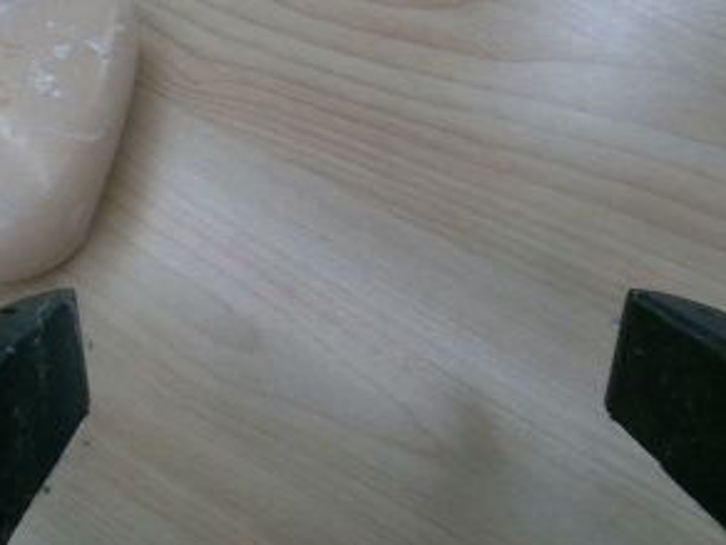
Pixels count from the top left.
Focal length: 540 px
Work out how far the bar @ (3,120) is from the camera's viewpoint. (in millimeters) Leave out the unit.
111
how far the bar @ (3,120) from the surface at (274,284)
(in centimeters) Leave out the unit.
7.1
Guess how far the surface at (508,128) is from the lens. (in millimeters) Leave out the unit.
158
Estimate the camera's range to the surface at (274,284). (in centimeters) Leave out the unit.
13.2
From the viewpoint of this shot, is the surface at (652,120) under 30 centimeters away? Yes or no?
yes
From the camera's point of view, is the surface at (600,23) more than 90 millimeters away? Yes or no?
yes
